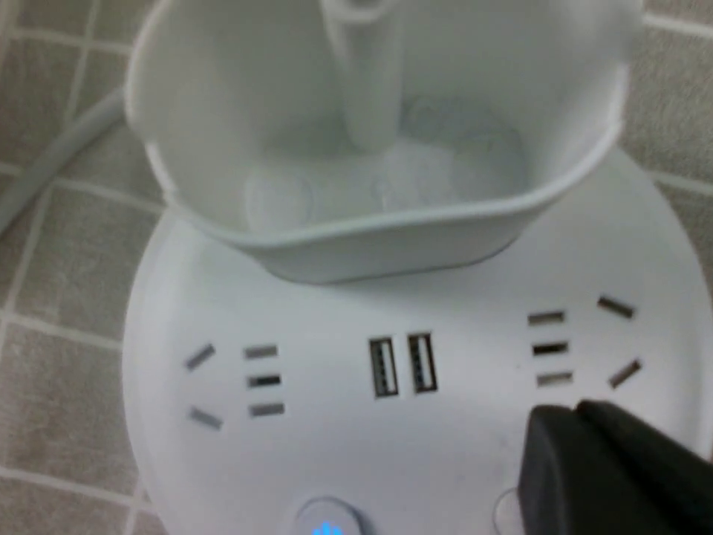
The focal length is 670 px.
In the depth comparison of the surface at (212, 195) and the surface at (134, 420), the closer one is the surface at (212, 195).
From where the picture was taken, the surface at (295, 281) is about 146 mm away.
Comparing the surface at (80, 417) with the surface at (396, 375), the object at greater depth is the surface at (80, 417).
When the surface at (373, 182) and the surface at (101, 189) are compared by distance to the camera, the closer is the surface at (373, 182).
